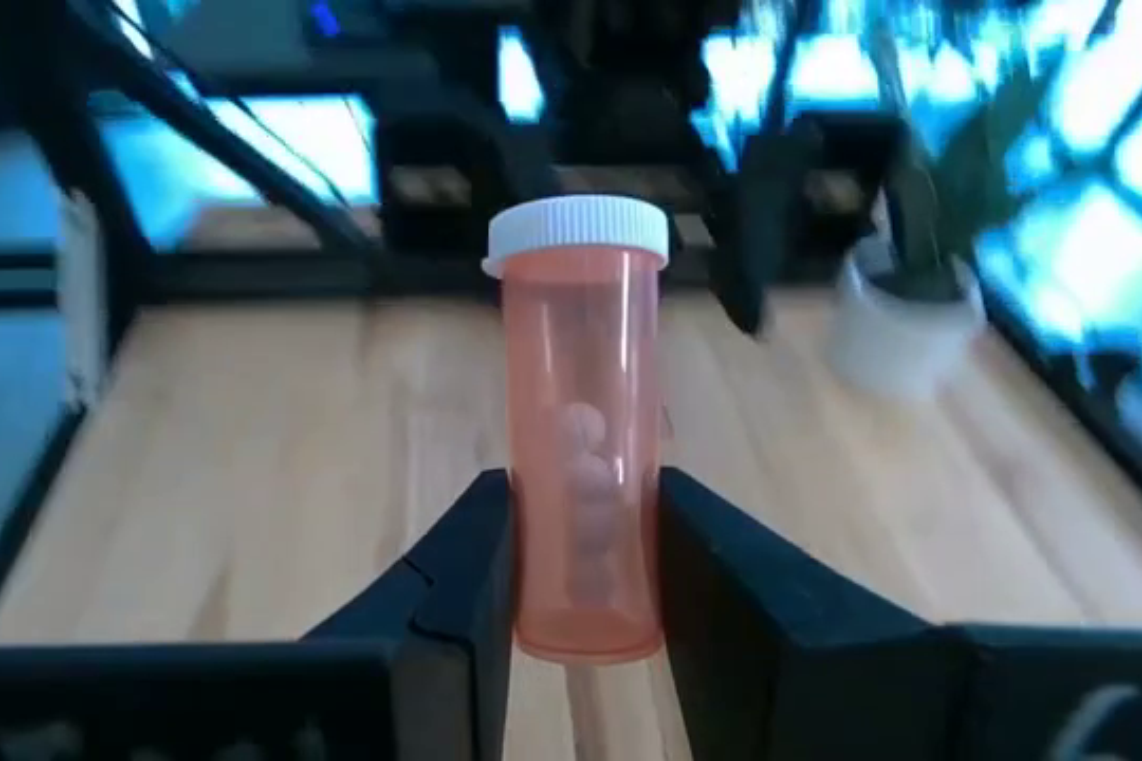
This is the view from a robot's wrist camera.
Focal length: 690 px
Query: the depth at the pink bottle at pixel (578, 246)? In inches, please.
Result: About 3.7 inches
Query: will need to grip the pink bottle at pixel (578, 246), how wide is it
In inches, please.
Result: About 0.8 inches
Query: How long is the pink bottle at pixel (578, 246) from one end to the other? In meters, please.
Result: About 0.063 meters
